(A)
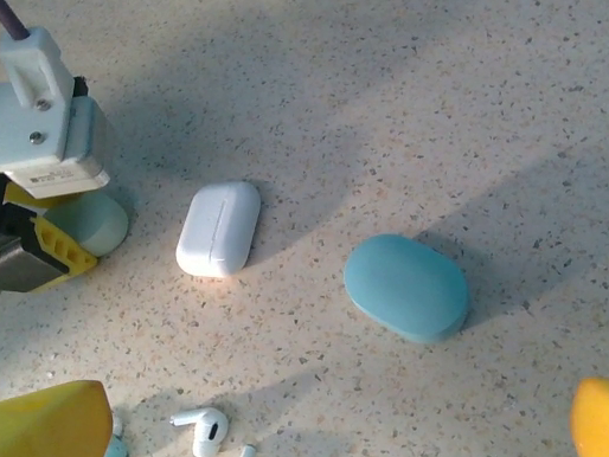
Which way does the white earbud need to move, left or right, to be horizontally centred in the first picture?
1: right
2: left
1: right
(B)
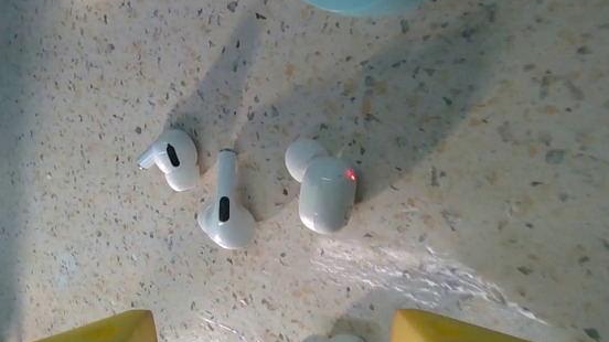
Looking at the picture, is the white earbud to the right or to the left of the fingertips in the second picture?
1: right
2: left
2: left
